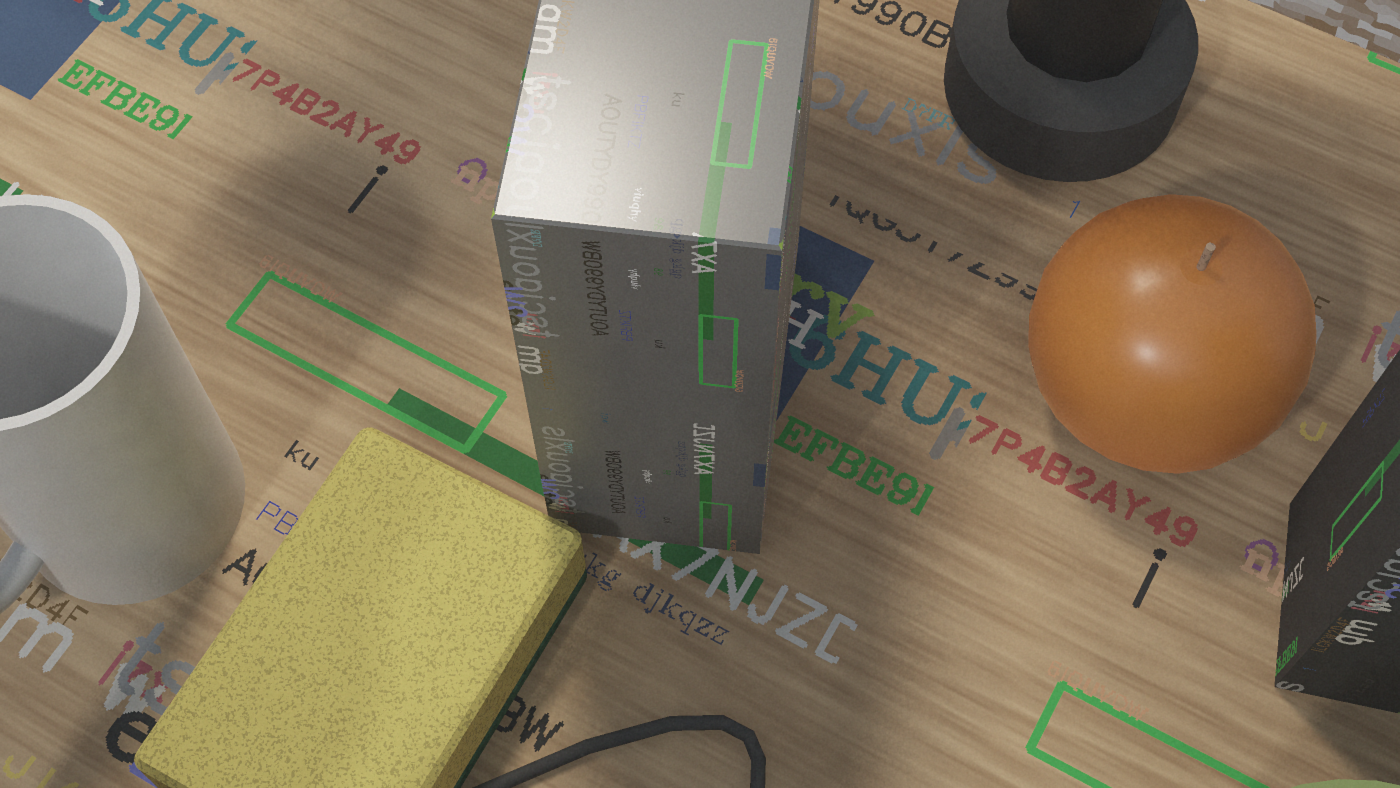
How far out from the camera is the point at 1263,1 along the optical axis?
152.5 centimetres

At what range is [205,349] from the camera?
0.550m

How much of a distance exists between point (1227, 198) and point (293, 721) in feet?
1.083

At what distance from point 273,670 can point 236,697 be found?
0.038ft

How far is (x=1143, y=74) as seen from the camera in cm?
55.4

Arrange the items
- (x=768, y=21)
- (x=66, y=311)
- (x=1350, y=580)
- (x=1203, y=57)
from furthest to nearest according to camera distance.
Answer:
1. (x=1203, y=57)
2. (x=66, y=311)
3. (x=1350, y=580)
4. (x=768, y=21)

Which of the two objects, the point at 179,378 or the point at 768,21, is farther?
the point at 179,378

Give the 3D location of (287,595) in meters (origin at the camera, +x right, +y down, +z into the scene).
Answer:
(-0.111, 0.054, 0.481)

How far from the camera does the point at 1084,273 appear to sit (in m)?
0.489

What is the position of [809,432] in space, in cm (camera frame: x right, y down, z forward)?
(3.3, 1.2, 53.7)

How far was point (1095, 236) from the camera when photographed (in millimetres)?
496

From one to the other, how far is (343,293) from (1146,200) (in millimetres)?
244

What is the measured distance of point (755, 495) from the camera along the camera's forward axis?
482 mm

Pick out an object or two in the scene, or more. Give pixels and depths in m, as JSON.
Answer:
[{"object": "box", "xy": [656, 256], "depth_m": 0.380}]

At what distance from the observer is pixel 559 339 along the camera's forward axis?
0.418 meters

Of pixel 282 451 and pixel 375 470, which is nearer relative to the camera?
pixel 375 470

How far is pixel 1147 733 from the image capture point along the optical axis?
19.45 inches

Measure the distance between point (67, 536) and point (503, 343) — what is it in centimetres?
14.4
